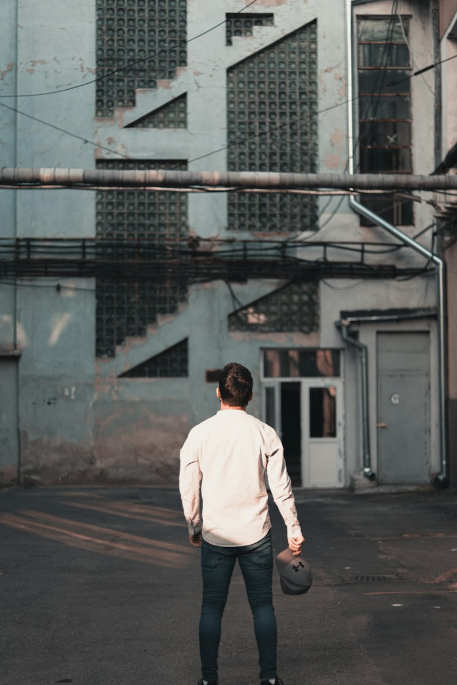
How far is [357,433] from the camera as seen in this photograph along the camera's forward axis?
21884 millimetres

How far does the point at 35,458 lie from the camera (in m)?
21.7

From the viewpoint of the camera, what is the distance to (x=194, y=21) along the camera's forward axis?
22.3 m

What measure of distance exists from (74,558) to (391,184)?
844 centimetres

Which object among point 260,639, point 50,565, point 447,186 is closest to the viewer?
point 260,639

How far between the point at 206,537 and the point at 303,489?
16.5 m

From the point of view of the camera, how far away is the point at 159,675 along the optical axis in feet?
19.6

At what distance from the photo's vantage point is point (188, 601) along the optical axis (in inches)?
334

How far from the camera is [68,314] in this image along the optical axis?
71.6 feet

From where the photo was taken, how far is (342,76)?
2237 centimetres

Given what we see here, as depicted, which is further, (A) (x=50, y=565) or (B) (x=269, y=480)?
(A) (x=50, y=565)

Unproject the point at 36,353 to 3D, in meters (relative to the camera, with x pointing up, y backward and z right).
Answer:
(-0.25, -21.74, -4.16)

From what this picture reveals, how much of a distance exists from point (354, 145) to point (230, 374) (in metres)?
17.4

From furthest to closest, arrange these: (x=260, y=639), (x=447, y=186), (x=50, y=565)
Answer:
(x=447, y=186) → (x=50, y=565) → (x=260, y=639)

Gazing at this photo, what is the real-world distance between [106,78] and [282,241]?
525 centimetres

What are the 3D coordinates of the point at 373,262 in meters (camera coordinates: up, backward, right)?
(1.75, -22.14, 3.20)

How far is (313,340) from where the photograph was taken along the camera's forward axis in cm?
2215

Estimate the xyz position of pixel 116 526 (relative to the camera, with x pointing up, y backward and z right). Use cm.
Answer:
(-263, -1425, -160)

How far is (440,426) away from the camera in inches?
805

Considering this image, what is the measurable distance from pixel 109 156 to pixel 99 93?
1385mm

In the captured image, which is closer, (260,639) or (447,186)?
(260,639)

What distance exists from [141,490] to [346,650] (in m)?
14.7

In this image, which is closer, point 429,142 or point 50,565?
point 50,565
